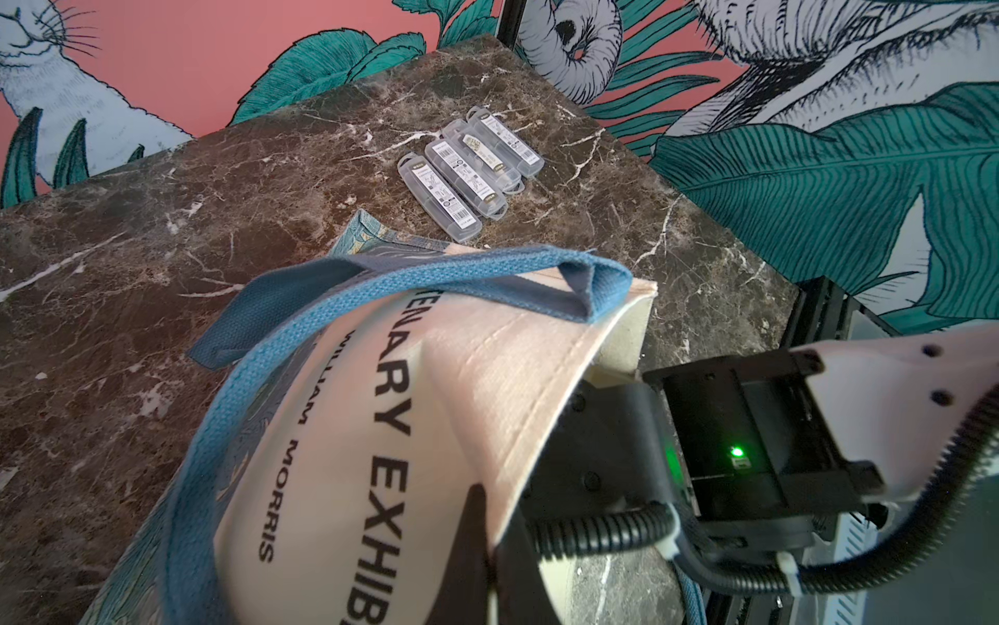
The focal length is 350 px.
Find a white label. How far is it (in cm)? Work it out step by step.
Location: (428, 176)
Opposite edges: (419, 167), (470, 226)
Span in pixels = √((470 - 419)² + (226 - 167)²) = 78 px
True span ≈ 10.4 cm
Distance = focal length · true span / span in pixels = 350 · 10.4 / 78 = 46.7 cm
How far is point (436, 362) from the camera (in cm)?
11.1
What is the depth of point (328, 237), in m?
0.404
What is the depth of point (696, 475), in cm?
16.1
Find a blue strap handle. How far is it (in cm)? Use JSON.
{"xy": [473, 274], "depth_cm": 12.7}
